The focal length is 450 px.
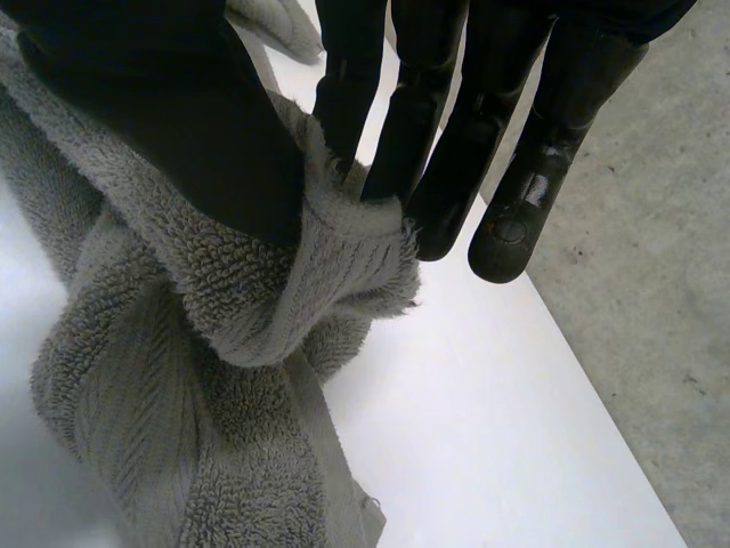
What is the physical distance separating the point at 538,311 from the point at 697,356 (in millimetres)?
189

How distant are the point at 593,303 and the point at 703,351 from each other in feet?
0.43

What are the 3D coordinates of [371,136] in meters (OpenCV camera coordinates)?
(0.013, -0.164, 0.550)

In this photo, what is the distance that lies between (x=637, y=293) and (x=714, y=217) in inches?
4.85

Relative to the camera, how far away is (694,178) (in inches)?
21.16

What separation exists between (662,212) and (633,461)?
1.057ft

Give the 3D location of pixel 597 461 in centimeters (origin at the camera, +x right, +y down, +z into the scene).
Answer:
(27.6, 22.4, 52.0)

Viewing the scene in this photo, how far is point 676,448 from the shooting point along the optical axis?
0.56 m

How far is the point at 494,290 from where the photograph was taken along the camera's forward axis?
55.1 centimetres

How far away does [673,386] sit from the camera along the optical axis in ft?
1.84

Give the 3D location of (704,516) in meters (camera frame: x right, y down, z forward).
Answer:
(0.422, 0.303, 0.549)

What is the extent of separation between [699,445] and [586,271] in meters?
0.25

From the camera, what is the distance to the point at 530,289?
635 millimetres

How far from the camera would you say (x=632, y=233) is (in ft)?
1.91

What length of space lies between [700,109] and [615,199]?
0.13m

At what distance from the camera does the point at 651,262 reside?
569 millimetres

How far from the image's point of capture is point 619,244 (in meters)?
0.59

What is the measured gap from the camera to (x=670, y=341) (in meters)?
0.56
